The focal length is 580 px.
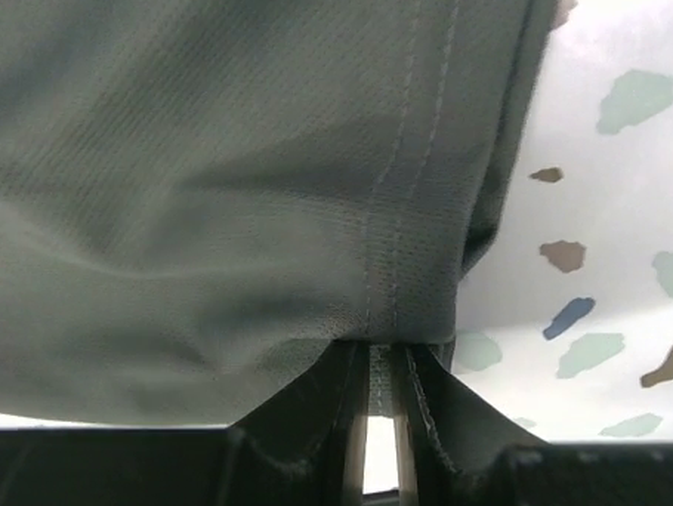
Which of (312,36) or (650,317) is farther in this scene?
(650,317)

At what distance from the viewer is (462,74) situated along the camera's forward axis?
110 mm

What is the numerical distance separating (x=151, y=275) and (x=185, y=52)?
2.31 inches

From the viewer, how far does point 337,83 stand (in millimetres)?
115

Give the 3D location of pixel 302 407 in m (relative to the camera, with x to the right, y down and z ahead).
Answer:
(-0.005, 0.024, 0.089)

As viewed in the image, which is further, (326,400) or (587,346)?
(587,346)

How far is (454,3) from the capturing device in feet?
0.340

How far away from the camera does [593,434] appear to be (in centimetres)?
16.6

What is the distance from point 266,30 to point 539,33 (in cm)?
5.0

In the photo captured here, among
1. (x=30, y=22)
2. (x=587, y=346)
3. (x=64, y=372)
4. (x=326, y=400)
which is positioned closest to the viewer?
(x=326, y=400)

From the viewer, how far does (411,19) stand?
0.350 feet

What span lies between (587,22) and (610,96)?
1.5 centimetres

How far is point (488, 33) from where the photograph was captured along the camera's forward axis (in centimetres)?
10.5

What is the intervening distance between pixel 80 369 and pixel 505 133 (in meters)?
0.136

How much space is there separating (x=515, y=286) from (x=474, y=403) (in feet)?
0.181

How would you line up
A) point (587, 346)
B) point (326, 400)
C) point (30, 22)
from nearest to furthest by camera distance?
point (326, 400) < point (30, 22) < point (587, 346)

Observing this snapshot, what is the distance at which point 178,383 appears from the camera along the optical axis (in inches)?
6.71

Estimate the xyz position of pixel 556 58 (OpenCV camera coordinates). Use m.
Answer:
(0.041, -0.036, 0.105)

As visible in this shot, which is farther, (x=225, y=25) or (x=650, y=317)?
(x=650, y=317)

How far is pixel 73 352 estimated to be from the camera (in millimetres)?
171

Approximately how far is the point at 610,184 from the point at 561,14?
0.037 metres

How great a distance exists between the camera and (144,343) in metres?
0.166

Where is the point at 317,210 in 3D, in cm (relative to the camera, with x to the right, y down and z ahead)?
(-0.4, -0.9, 13.1)
